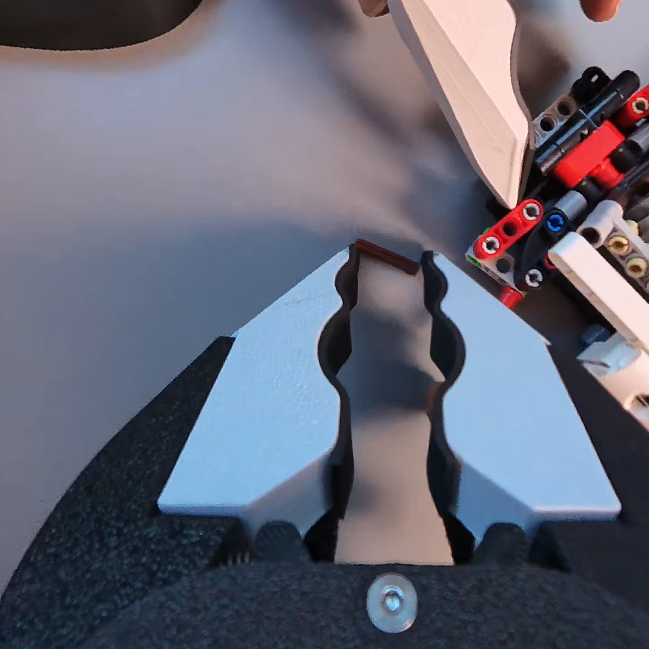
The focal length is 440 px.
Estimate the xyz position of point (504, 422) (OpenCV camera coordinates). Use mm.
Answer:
(32, 17, 73)

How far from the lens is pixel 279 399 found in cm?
8.4

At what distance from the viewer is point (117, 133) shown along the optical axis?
0.539 ft

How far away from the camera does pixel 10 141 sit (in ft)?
0.55

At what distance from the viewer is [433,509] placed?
152 millimetres

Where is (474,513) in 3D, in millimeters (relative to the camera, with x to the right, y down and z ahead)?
(25, 31, 71)

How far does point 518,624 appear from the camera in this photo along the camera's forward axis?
4.7cm

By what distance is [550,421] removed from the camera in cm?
7.2

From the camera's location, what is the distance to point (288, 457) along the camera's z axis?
0.241 feet

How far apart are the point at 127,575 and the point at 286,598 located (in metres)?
0.02

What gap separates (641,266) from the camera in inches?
4.21

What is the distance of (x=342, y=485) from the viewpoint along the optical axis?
3.08 inches

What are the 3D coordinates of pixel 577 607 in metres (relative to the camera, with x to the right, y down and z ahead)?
(0.029, 0.032, 0.047)
